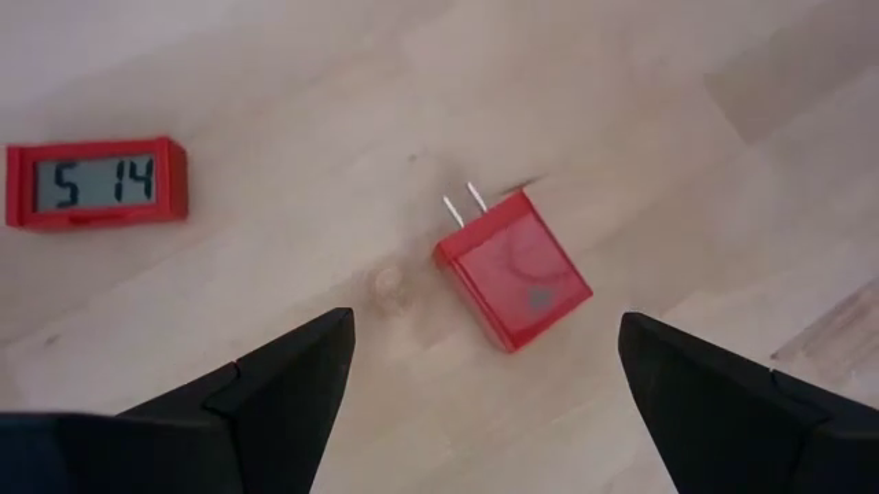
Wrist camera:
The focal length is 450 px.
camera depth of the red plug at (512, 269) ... 18.5 cm
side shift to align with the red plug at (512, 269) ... 1.8 cm right
